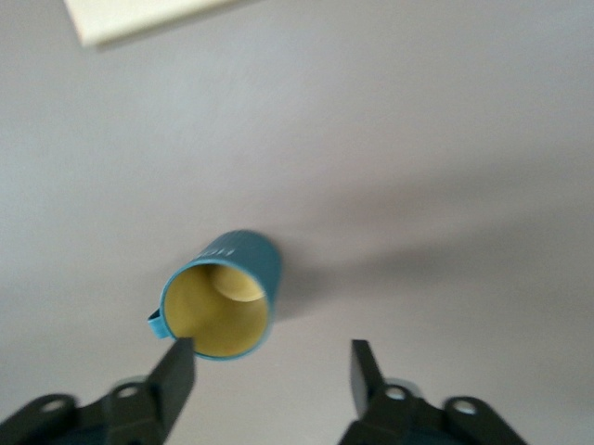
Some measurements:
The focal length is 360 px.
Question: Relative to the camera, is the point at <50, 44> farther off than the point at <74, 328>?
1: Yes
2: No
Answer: 2

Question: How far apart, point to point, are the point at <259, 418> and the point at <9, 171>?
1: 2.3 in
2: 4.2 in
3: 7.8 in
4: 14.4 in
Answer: 4

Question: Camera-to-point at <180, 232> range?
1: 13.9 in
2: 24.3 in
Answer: 1

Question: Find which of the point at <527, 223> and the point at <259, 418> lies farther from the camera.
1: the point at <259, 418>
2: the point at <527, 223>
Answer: 1

